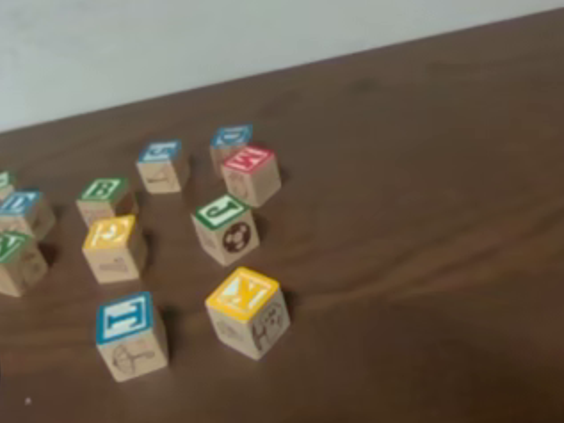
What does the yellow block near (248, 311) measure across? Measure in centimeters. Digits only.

4.4

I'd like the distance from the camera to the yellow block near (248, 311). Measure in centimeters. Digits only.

29.0

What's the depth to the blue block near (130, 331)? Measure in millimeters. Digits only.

294

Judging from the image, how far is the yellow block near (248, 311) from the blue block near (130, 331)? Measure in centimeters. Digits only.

6.1

